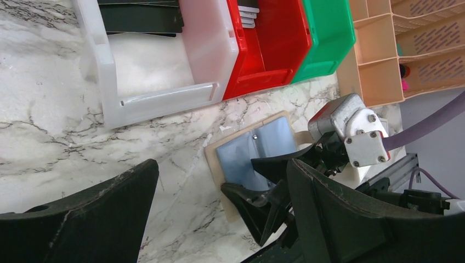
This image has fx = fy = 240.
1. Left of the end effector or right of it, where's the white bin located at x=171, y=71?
left
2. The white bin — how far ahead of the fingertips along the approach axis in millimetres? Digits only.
140
